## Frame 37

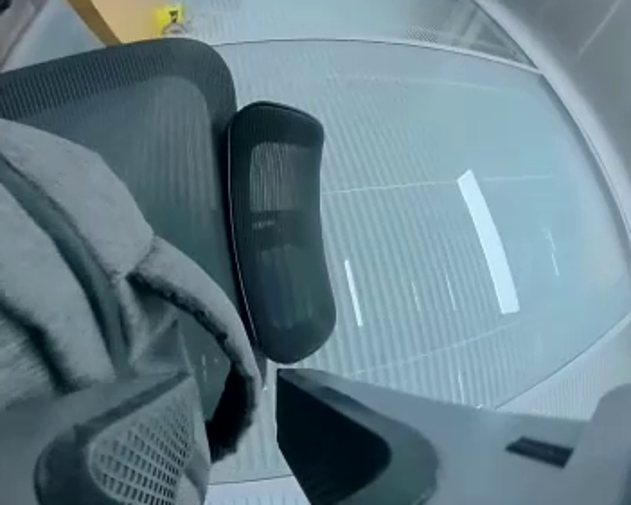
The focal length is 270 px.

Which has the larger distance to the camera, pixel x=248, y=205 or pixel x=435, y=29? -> pixel x=435, y=29
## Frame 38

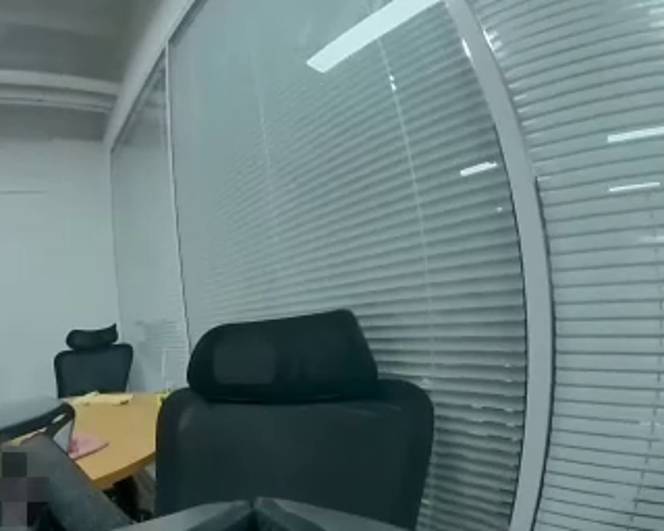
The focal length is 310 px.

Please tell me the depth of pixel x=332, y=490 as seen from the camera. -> 42.0 centimeters
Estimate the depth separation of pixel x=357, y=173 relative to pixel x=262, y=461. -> 20.2 centimeters
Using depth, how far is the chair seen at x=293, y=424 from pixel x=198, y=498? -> 23.1 centimeters
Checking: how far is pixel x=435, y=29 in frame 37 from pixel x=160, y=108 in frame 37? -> 124.5 centimeters
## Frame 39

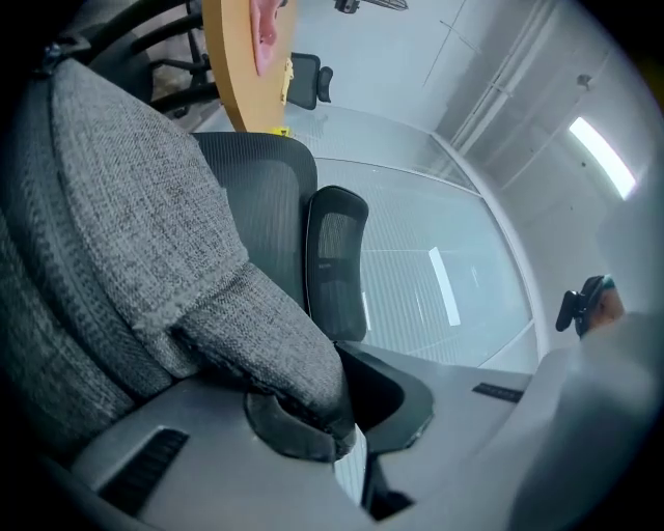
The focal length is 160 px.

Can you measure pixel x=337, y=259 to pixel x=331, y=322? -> 13.9 centimeters
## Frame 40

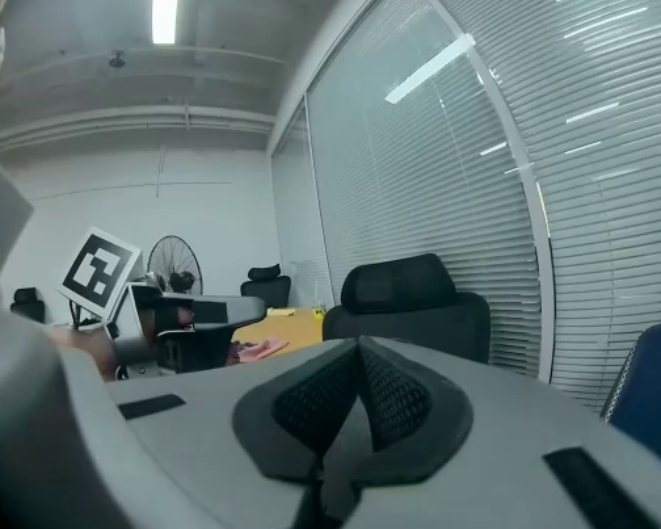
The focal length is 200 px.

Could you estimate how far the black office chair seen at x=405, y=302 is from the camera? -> 58.2 centimeters
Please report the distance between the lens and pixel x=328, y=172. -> 112.9 centimeters
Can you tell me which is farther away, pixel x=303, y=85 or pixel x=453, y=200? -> pixel x=303, y=85
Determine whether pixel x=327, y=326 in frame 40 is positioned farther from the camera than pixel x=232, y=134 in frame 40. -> nope
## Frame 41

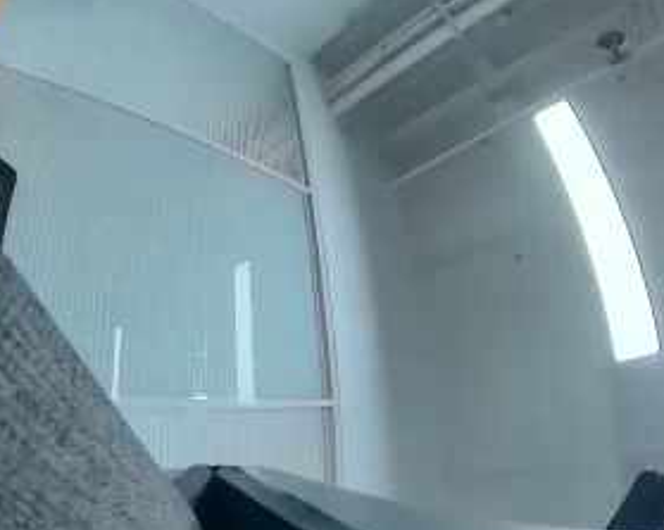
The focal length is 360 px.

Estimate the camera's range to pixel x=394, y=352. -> 219.8 centimeters
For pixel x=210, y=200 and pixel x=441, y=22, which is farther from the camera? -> pixel x=441, y=22
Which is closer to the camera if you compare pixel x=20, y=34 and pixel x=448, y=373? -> pixel x=20, y=34
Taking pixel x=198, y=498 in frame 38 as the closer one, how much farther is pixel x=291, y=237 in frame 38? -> 35.0 centimeters
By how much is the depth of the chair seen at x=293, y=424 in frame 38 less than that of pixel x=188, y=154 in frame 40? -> 148.9 centimeters
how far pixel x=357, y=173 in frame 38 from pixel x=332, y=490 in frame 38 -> 59.4 centimeters
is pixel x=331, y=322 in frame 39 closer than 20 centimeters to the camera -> nope
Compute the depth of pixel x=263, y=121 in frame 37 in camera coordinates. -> 29.8 centimeters
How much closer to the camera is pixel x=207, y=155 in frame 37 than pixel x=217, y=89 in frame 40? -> 151.0 centimeters
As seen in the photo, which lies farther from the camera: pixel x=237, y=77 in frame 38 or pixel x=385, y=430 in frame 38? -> pixel x=237, y=77 in frame 38
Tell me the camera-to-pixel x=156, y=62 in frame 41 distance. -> 138.7 centimeters
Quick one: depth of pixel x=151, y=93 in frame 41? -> 131.4 centimeters
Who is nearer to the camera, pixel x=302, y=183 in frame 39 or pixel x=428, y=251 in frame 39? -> pixel x=302, y=183 in frame 39
